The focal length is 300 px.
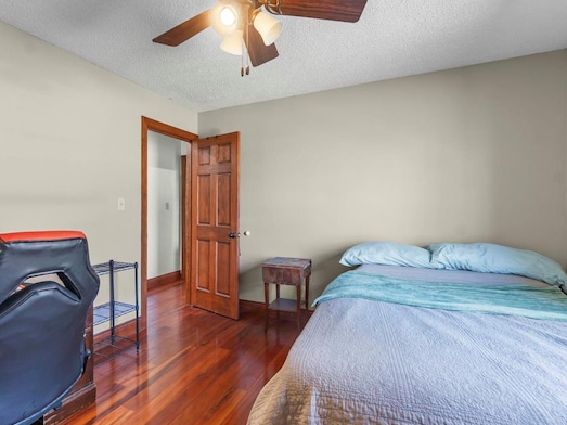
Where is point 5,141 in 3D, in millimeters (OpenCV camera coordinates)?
(-1947, -497, 1919)

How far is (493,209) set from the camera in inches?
110

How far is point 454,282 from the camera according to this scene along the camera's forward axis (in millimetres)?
2198

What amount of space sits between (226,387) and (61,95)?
2594mm

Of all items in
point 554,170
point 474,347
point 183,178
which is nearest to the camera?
point 474,347

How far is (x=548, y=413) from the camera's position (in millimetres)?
898

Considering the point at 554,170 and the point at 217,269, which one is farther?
the point at 217,269

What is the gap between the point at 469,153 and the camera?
2865mm

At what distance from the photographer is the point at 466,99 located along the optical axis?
9.42 ft

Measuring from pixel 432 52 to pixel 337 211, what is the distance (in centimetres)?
163

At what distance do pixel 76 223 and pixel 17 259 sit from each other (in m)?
1.72

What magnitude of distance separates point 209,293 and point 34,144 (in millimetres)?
2315

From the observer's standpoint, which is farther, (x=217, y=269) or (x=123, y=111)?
(x=217, y=269)

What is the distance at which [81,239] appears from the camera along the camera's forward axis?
1133 mm

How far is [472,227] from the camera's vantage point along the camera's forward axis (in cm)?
285

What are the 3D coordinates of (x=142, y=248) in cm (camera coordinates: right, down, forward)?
(-151, 39, 305)

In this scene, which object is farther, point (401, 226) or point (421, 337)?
point (401, 226)

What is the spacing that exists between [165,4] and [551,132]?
10.3 feet

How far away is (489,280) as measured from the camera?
2.23 metres

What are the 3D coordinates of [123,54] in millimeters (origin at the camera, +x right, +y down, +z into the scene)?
(-1354, -1324, 2377)

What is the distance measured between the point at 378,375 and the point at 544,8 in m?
2.53

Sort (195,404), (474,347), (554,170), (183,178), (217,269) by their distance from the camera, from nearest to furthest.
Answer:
(474,347) → (195,404) → (554,170) → (217,269) → (183,178)

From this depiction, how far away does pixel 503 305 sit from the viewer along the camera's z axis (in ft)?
5.69
